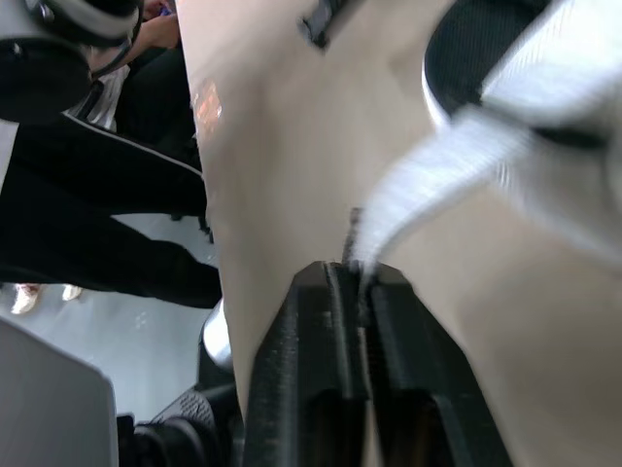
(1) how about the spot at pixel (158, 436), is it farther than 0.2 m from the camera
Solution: yes
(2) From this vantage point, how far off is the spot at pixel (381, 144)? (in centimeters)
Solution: about 16.9 cm
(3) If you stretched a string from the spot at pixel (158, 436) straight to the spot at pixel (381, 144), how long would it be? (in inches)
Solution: about 9.7 in
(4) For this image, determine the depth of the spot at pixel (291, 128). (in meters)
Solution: about 0.213 m
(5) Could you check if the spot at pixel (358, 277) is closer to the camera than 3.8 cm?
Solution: no
